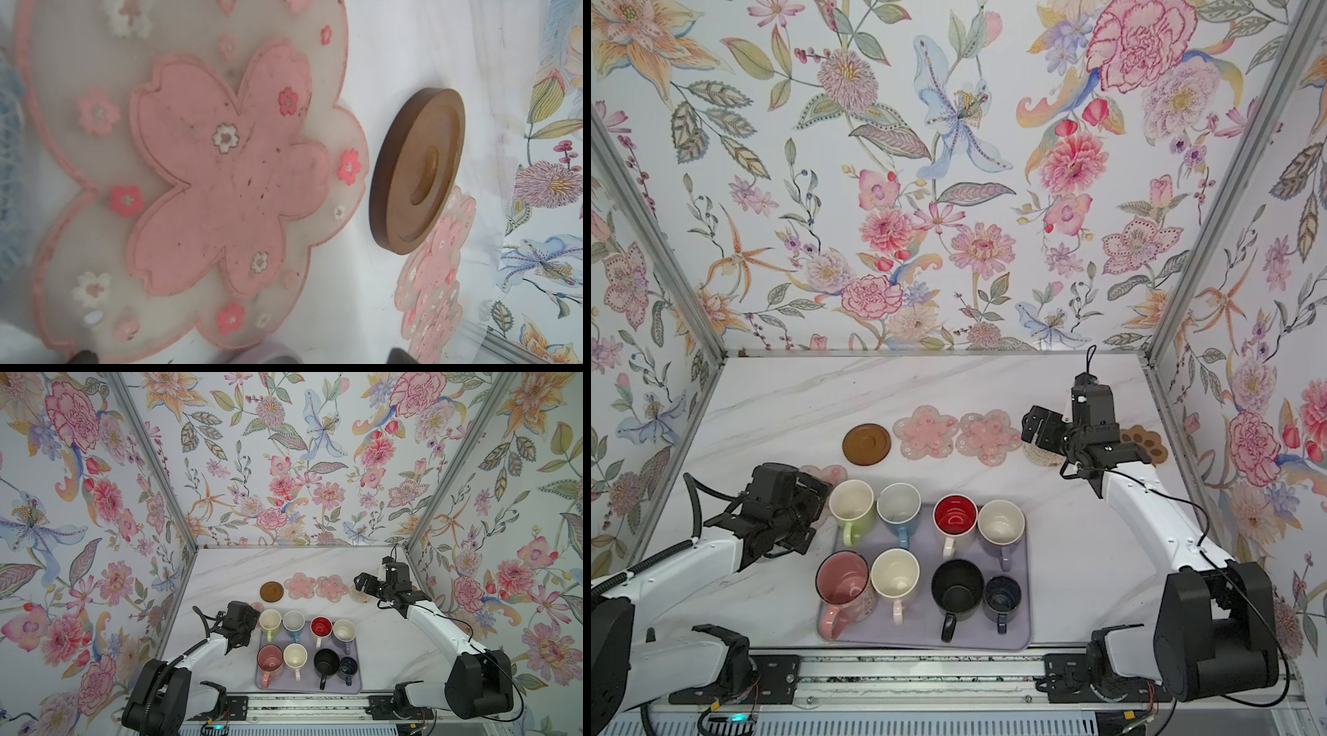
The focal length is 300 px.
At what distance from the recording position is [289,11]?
0.12 meters

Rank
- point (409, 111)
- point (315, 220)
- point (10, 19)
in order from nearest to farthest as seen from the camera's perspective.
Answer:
1. point (10, 19)
2. point (315, 220)
3. point (409, 111)

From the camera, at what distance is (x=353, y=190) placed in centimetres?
17.5

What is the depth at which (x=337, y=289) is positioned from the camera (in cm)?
19.5

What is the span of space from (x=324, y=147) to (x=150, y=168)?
85mm

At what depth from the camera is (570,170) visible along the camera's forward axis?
1.692 ft

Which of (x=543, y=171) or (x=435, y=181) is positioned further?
(x=543, y=171)

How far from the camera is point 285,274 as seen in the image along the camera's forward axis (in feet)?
0.49

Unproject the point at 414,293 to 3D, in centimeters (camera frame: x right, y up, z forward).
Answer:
(11.4, -10.0, 30.3)

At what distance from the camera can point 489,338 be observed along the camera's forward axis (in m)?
0.82

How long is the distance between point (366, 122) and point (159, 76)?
0.12 m

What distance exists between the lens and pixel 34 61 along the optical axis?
0.201 feet

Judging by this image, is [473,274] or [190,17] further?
[473,274]

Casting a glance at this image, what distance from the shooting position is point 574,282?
2.048 feet

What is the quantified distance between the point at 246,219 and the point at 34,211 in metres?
0.07

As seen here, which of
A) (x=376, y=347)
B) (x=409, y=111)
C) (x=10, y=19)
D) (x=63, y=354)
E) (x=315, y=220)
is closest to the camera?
(x=10, y=19)

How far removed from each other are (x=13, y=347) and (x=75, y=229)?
3.5 cm

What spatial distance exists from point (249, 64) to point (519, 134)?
1.495 feet

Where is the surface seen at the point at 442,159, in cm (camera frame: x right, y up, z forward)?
(10.8, 1.5, 24.2)

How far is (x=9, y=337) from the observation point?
0.220 ft

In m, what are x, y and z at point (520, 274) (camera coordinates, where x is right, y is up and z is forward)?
(0.456, -0.180, 0.686)

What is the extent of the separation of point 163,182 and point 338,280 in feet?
0.45

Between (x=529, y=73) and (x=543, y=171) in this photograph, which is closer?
(x=529, y=73)
